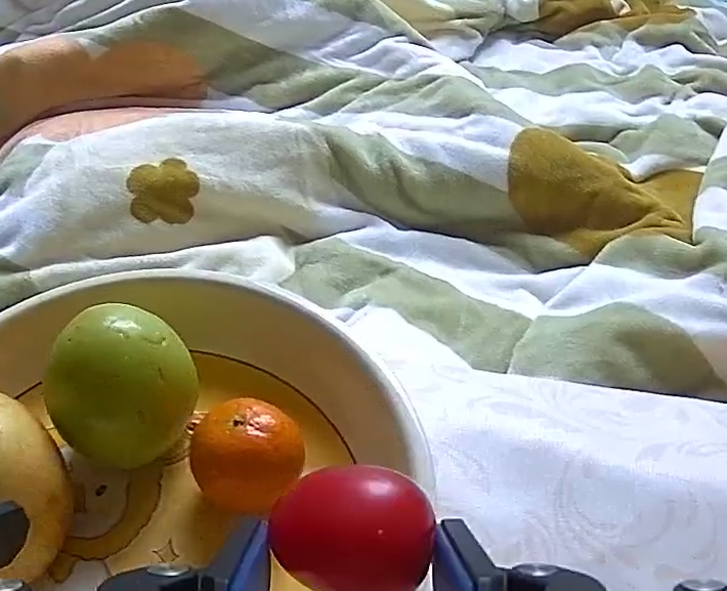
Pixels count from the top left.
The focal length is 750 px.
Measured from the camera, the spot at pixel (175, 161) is 25 inches away.
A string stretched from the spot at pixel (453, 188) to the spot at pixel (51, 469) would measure 19 inches.
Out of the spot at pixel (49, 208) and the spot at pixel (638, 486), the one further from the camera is the spot at pixel (49, 208).
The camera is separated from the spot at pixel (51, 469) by 8 inches.
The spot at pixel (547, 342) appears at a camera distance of 19 inches.
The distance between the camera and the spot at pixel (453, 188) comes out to 25 inches.
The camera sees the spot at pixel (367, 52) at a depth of 31 inches.
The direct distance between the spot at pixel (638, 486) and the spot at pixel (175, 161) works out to 20 inches.
